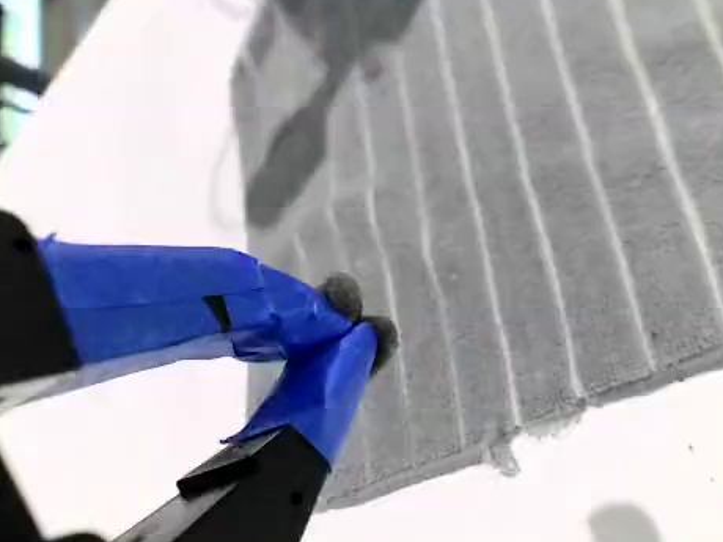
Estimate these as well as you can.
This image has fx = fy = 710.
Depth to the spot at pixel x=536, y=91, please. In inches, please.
Approximately 10.2 inches
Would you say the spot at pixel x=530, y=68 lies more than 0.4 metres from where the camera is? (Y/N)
N
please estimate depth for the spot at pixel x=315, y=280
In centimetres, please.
Approximately 32.8 centimetres
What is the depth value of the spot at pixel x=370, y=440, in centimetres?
Approximately 28.1 centimetres
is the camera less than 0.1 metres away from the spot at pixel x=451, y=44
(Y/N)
N
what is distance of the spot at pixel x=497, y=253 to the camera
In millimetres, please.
Approximately 255 millimetres
